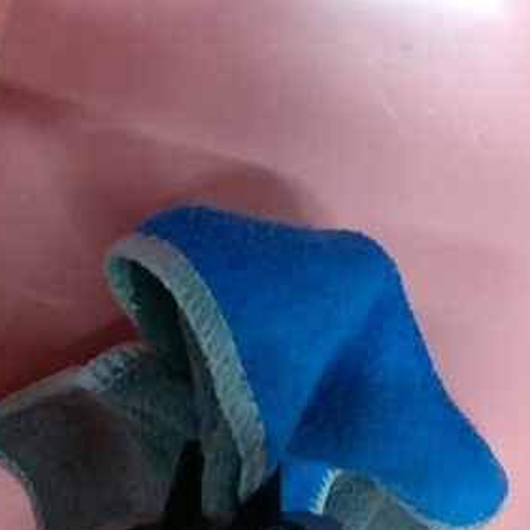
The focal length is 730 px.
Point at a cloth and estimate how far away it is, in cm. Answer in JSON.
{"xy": [280, 355], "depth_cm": 12.9}
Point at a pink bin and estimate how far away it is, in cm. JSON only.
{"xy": [513, 19], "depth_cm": 18.7}
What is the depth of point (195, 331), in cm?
12.9
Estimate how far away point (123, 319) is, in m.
0.21
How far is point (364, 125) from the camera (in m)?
0.19
